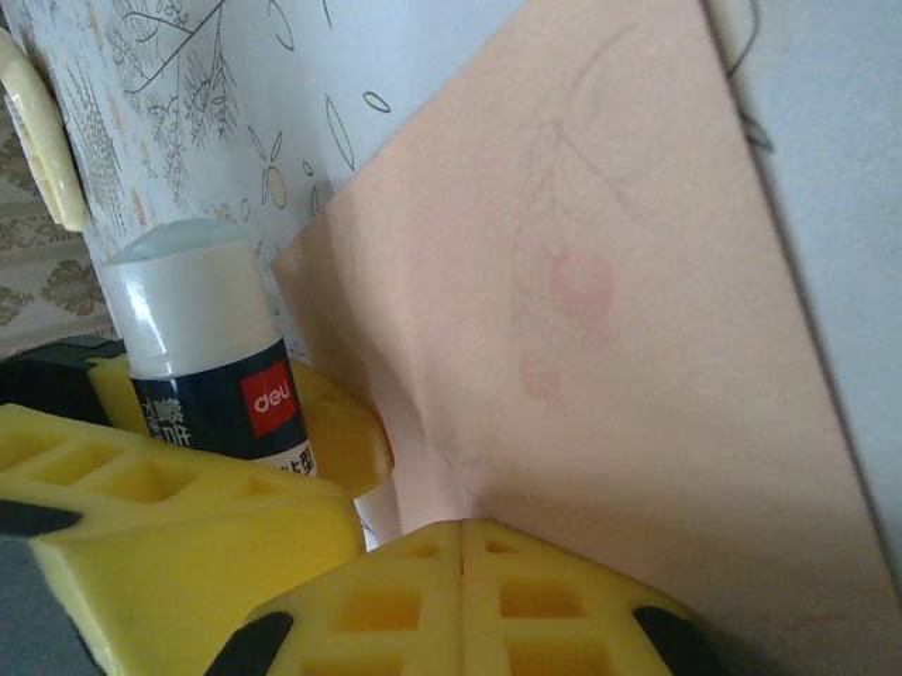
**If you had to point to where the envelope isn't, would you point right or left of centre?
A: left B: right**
A

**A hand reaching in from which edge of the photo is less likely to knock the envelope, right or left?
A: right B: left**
B

